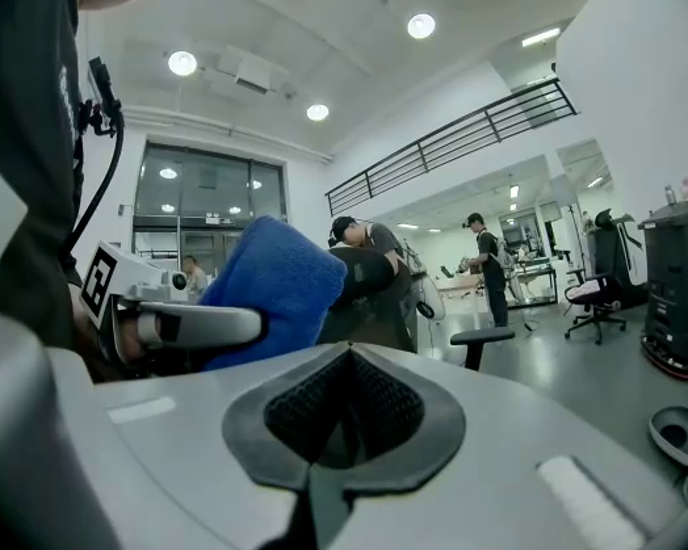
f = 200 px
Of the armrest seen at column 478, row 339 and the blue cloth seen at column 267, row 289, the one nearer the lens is the blue cloth.
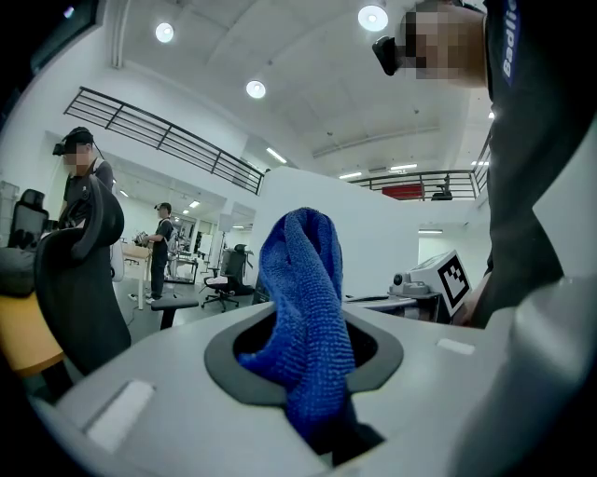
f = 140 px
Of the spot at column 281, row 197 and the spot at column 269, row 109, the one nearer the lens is the spot at column 281, row 197.
